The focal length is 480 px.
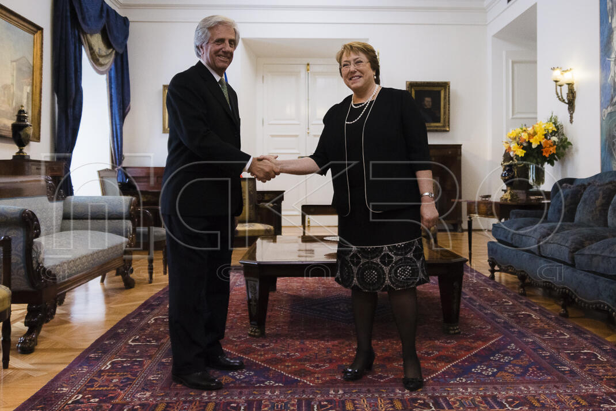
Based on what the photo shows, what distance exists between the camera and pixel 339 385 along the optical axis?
6.37 feet

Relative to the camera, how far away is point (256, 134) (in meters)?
8.41

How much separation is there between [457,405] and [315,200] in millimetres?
6656

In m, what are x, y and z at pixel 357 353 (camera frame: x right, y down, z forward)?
(0.21, 0.62, 2.03)

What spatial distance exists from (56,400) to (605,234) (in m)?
3.04

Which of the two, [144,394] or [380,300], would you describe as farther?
[380,300]

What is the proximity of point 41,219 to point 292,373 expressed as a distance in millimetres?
2364

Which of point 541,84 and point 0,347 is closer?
point 0,347

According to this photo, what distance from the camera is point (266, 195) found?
17.8ft

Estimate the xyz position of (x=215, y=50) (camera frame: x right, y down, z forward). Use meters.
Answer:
(-0.37, -0.62, 1.92)

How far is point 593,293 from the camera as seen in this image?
8.71 ft

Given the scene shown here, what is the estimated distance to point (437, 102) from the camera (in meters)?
7.57

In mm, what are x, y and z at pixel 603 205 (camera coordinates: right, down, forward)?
(2123, 0, 3467)

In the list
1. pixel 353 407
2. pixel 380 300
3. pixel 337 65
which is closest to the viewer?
pixel 353 407

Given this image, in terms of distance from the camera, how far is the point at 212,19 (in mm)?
1891

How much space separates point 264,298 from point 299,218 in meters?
5.89

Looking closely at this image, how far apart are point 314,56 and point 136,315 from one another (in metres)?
6.38

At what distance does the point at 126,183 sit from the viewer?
22.0ft

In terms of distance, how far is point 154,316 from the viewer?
119 inches

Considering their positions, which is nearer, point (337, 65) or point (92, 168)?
point (92, 168)

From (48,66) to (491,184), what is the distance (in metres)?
6.32

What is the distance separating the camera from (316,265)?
2627 millimetres

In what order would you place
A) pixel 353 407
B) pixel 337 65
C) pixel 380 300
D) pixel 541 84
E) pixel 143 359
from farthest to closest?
pixel 337 65 → pixel 541 84 → pixel 380 300 → pixel 143 359 → pixel 353 407
